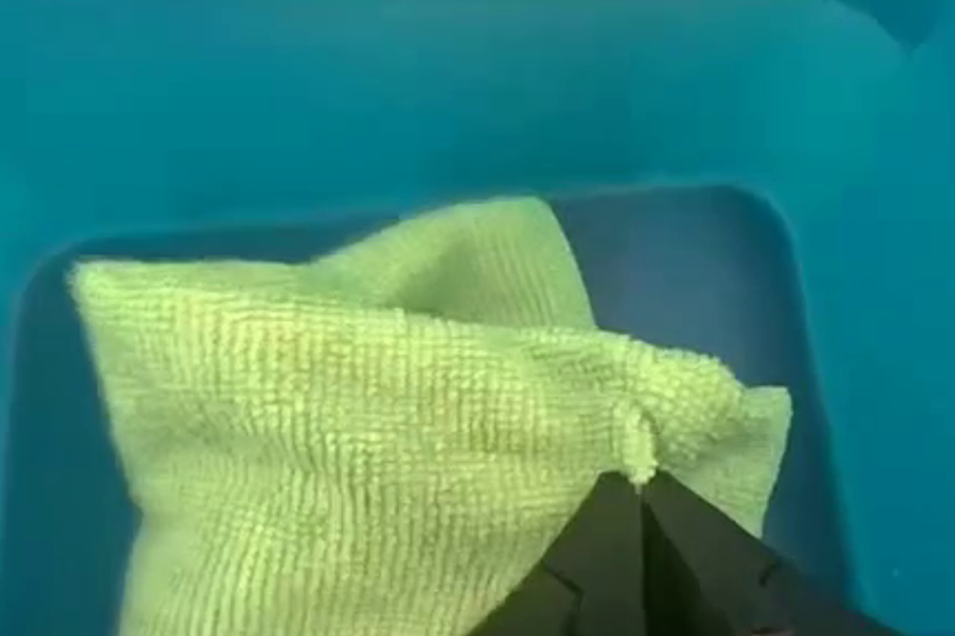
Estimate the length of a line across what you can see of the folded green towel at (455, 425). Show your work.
Physical size ≈ 10.7 cm
Edge pixels: (125, 466), (776, 387)
Size in the image = √((776 - 125)² + (466 - 387)²) = 656 px
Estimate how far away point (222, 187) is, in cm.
15.3
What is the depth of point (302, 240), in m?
0.16
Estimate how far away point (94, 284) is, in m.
0.11
